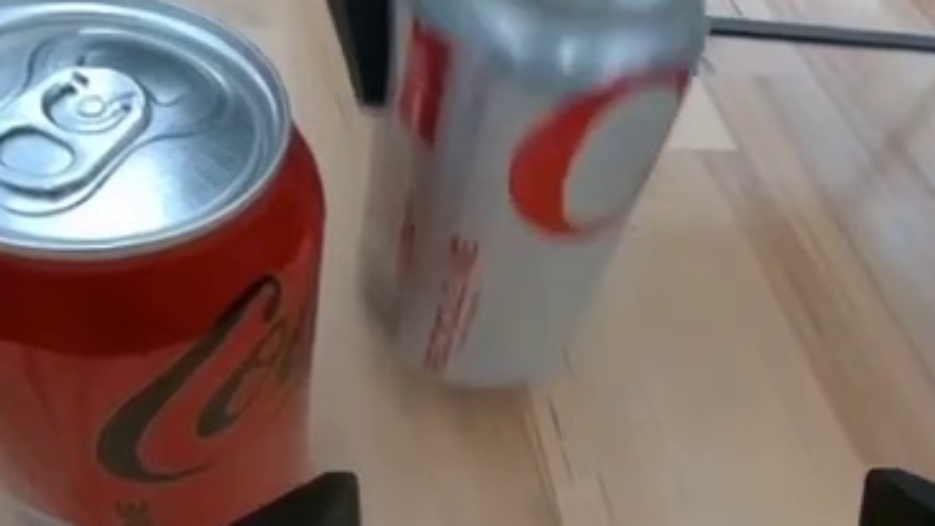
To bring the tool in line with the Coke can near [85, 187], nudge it left.
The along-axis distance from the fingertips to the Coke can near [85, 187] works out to 14 mm.
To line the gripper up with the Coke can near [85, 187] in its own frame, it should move 71 mm to the left and 38 mm up.
